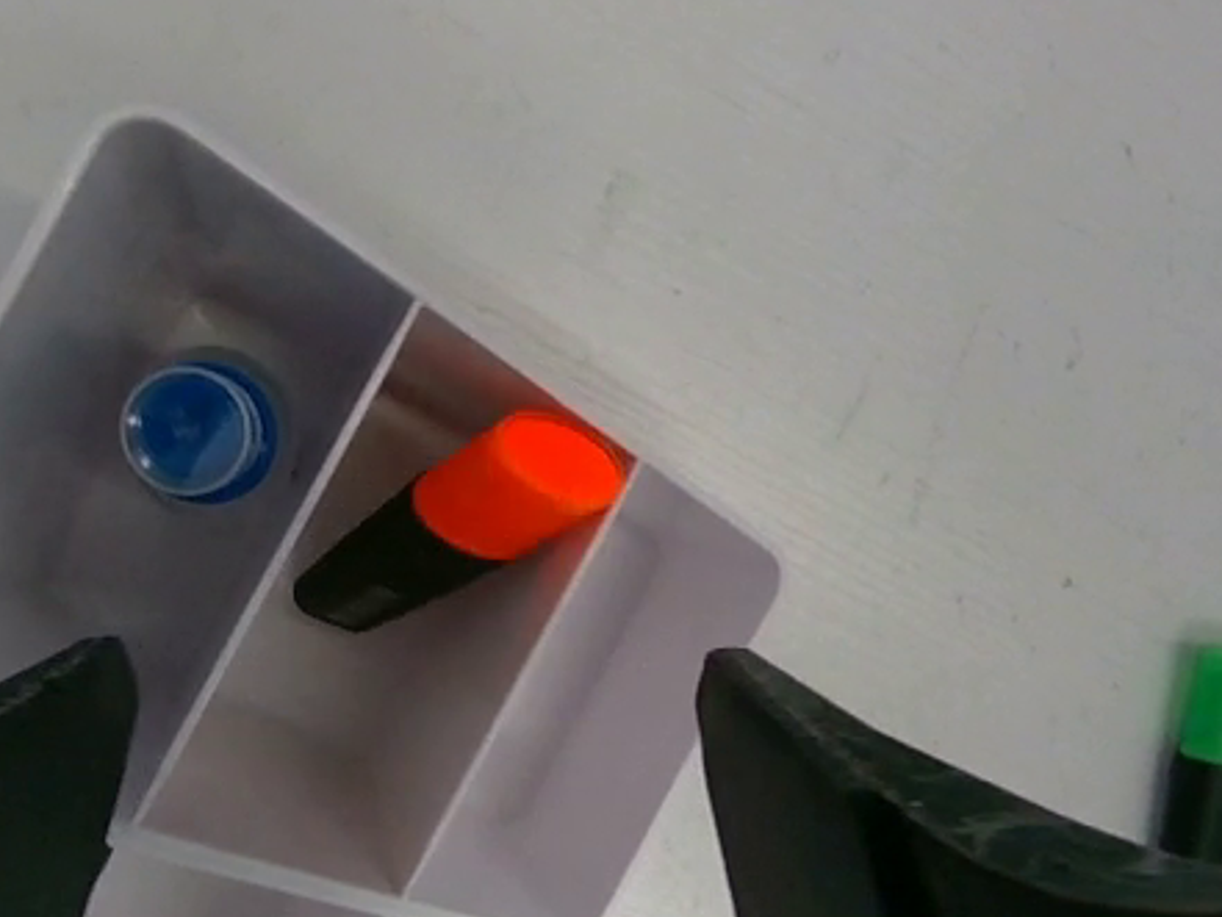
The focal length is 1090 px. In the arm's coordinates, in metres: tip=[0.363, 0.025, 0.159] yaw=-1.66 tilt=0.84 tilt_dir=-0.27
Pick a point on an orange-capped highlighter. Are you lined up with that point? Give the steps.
Orange-capped highlighter: pixel (536, 475)
Where the gripper would land if it went straight down: (348, 599)
Error right in the image ≈ 0.028 m
Error up in the image ≈ 0.027 m
Image right, in the arm's axes = (cos(yaw), sin(yaw)) = (cos(-1.66), sin(-1.66)) = (-0.089, -0.996)
Image up, in the arm's axes = (-sin(yaw), cos(yaw)) = (0.996, -0.089)
Move = error right × image right + error up × image up = 0.028 × (-0.089, -0.996) + 0.027 × (0.996, -0.089) = (0.024, -0.030) m
Target = tip + move = (0.363, 0.025) + (0.024, -0.030) = (0.387, -0.005) m
Distance to move = √(0.024² + (-0.030)²) = 0.038 m
Lined up (within 0.02 m)? 0.038 ≥ 0.02, so no
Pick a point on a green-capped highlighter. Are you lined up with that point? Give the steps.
Green-capped highlighter: pixel (1220, 779)
Where the gripper would land if it went straight down: (348, 599)
Error right in the image ≈ 0.254 m
Error up in the image ≈ -0.061 m
Image right, in the arm's axes = (cos(yaw), sin(yaw)) = (cos(-1.66), sin(-1.66)) = (-0.089, -0.996)
Image up, in the arm's axes = (-sin(yaw), cos(yaw)) = (0.996, -0.089)
Move = error right × image right + error up × image up = 0.254 × (-0.089, -0.996) + (-0.061) × (0.996, -0.089) = (-0.083, -0.248) m
Target = tip + move = (0.363, 0.025) + (-0.083, -0.248) = (0.280, -0.223) m
Distance to move = √((-0.083)² + (-0.248)²) = 0.262 m
Lined up (within 0.02 m)? 0.262 ≥ 0.02, so no
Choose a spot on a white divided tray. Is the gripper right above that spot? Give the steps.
White divided tray: pixel (381, 826)
Where the gripper would land if it went straight down: (348, 599)
Error right in the image ≈ 0.004 m
Error up in the image ≈ -0.047 m
Image right, in the arm's axes = (cos(yaw), sin(yaw)) = (cos(-1.66), sin(-1.66)) = (-0.089, -0.996)
Image up, in the arm's axes = (-sin(yaw), cos(yaw)) = (0.996, -0.089)
Move = error right × image right + error up × image up = 0.004 × (-0.089, -0.996) + (-0.047) × (0.996, -0.089) = (-0.047, 0.000) m
Target = tip + move = (0.363, 0.025) + (-0.047, 0.000) = (0.316, 0.025) m
Distance to move = √((-0.047)² + 0.000²) = 0.047 m
Lined up (within 0.02 m)? 0.047 ≥ 0.02, so no
